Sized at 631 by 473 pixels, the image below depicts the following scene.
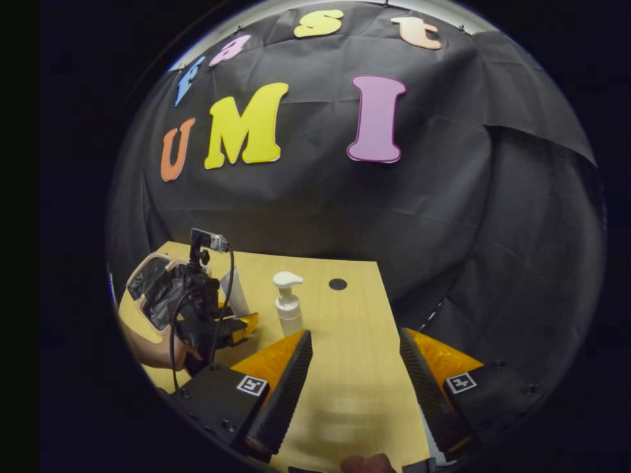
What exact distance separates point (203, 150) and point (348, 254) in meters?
0.756

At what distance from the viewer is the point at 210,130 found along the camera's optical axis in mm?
674

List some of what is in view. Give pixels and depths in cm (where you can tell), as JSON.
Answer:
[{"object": "tube", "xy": [235, 295]}, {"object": "table", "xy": [342, 394]}, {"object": "suitcase", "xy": [151, 289]}, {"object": "pump bottle", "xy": [288, 305], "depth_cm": 38.7}]

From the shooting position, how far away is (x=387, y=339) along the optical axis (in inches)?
17.38

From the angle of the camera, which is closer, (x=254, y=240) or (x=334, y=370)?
(x=334, y=370)

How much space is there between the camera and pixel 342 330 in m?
0.482

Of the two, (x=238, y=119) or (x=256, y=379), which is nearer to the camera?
(x=256, y=379)

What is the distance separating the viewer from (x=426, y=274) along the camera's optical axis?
80.2cm

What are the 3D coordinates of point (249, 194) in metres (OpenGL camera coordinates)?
(-0.246, 0.177, -0.761)

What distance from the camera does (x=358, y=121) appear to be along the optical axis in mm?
586

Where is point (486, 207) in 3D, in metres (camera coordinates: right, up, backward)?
(0.656, 0.153, -0.645)

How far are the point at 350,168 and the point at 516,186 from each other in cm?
60.1

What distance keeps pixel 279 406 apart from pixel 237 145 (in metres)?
0.821

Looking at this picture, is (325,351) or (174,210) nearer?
(325,351)

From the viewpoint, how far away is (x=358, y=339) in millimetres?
449

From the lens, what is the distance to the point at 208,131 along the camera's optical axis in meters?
0.676

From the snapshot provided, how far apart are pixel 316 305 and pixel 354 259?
1.020 ft

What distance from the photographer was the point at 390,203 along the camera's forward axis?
0.699m
